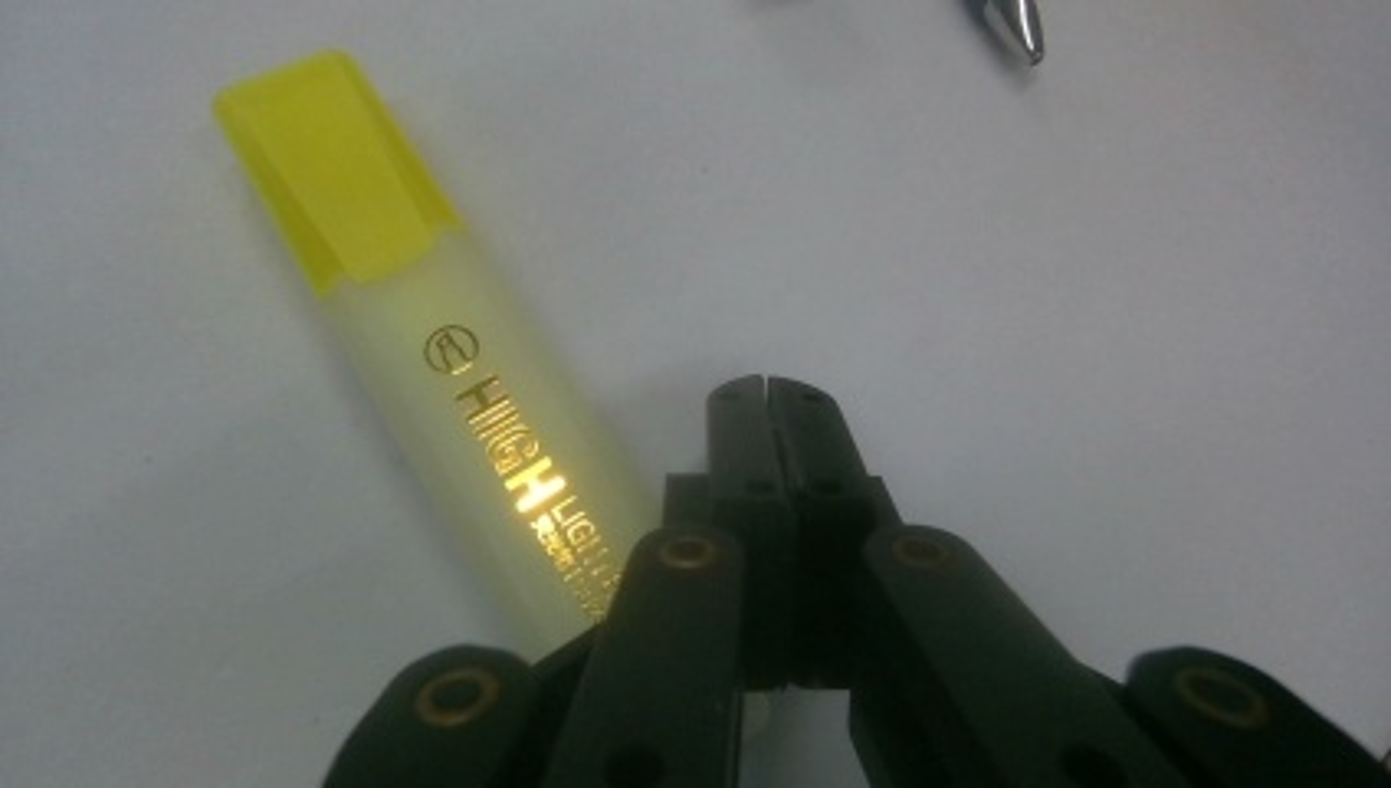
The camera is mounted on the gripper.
Would the robot find the brighter yellow cap near [349, 192] narrow enough for its fingers, which open to 4 cm? Answer: Yes
With respect to the highlighter near [523, 467], does the brighter yellow cap near [349, 192] appear down or up in the frame? Answer: Up
Is it left or right that the brighter yellow cap near [349, 192] needs to move in order to be horizontally centred in the image? Answer: Right
